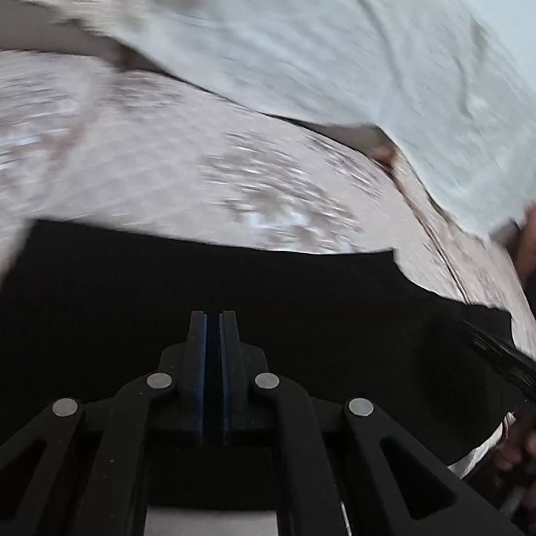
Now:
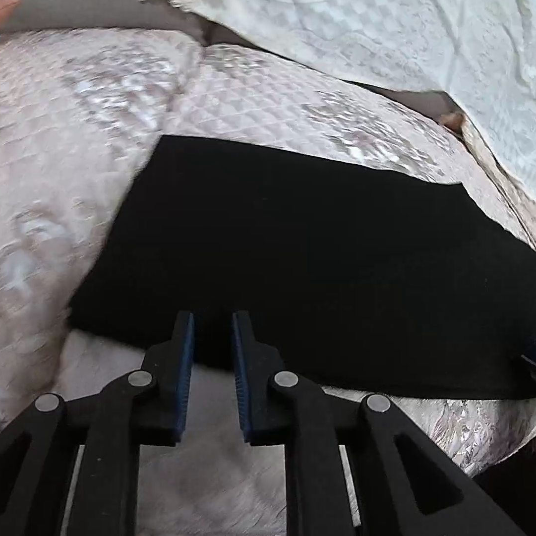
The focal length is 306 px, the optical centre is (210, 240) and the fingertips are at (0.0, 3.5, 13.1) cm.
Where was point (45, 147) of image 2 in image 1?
out of view
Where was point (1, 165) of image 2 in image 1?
out of view
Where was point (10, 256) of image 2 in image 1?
out of view
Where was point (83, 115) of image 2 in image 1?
out of view
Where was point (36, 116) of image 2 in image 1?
out of view
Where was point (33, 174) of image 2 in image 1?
out of view
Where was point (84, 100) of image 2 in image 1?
out of view
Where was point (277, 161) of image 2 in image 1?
[148, 252]
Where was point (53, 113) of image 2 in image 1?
out of view
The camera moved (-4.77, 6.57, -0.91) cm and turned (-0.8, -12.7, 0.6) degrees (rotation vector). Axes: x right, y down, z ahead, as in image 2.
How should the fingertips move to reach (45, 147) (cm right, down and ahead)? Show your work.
Same point in image 1: out of view, so can't triangulate
Depth by eye ≈ 20.0 cm
Right of the camera ≈ -12.4 cm
Down from the camera ≈ -7.1 cm
From the fingertips = (right, down, depth) − fingertips = (-12.4, -7.1, 20.0) − (0.0, 3.5, 13.1) = (-12.4, -10.6, 6.9) cm
Between the fingers? no
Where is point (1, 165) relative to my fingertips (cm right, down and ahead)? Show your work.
Same point in image 1: out of view, so can't triangulate
Depth by eye ≈ 17.6 cm
Right of the camera ≈ -14.8 cm
Down from the camera ≈ -5.4 cm
From the fingertips = (right, down, depth) − fingertips = (-14.8, -5.4, 17.6) − (0.0, 3.5, 13.1) = (-14.8, -8.9, 4.5) cm
Between the fingers? no
